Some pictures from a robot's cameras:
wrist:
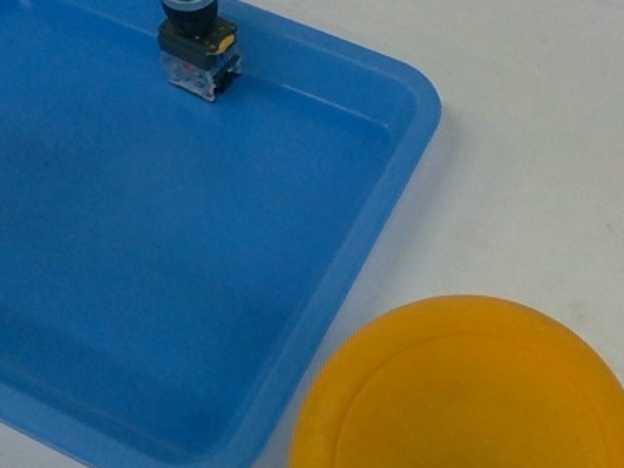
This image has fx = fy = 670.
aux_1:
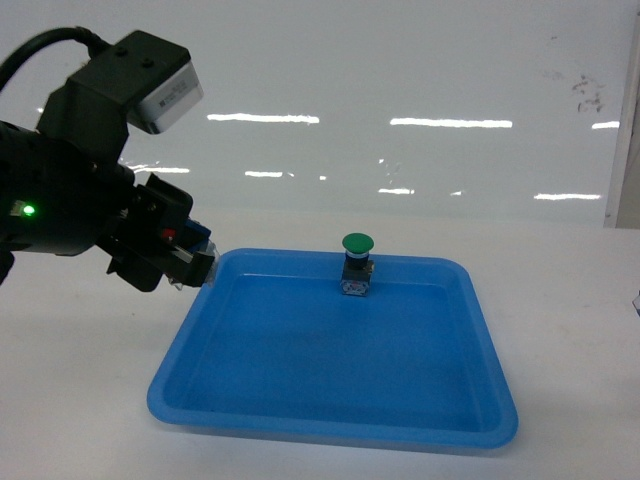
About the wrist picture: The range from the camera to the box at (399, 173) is 0.339m.
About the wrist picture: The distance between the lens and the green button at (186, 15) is 0.359m.
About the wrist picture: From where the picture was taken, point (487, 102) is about 0.410m away.
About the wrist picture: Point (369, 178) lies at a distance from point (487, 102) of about 0.098m.
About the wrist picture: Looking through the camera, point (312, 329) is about 0.290m away.
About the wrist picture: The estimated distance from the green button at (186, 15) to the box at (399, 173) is 0.136m.
